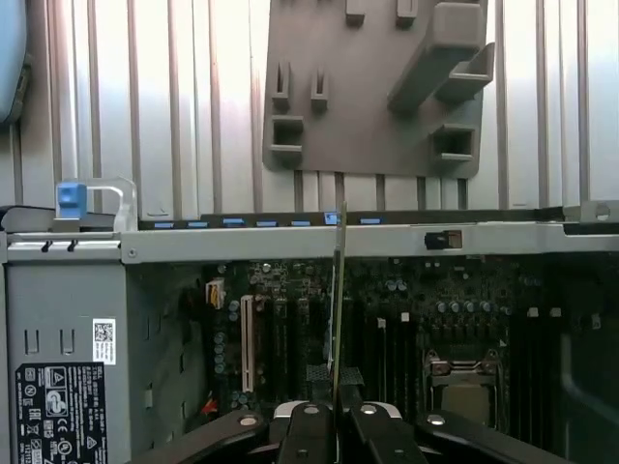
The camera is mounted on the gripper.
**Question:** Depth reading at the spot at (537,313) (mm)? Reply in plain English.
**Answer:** Estimated at 335 millimeters.

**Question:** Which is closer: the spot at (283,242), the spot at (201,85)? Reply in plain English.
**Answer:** The spot at (283,242), I think.

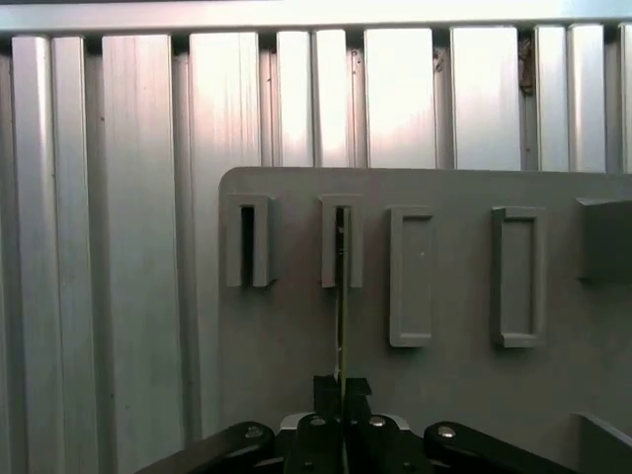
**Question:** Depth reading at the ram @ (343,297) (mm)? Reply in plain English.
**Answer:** Estimated at 153 millimeters.

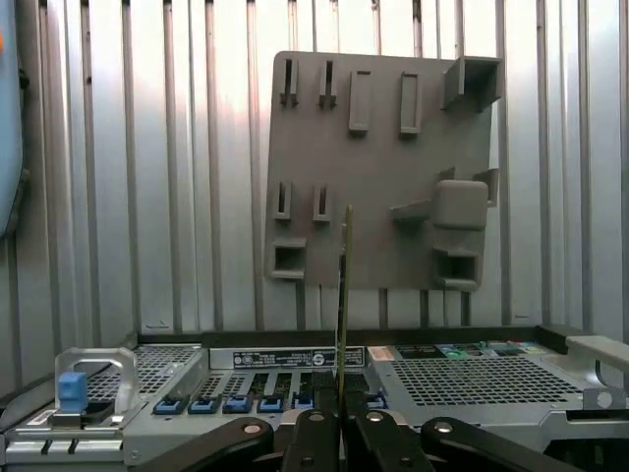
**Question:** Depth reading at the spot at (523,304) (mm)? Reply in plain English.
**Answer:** Estimated at 373 millimeters.

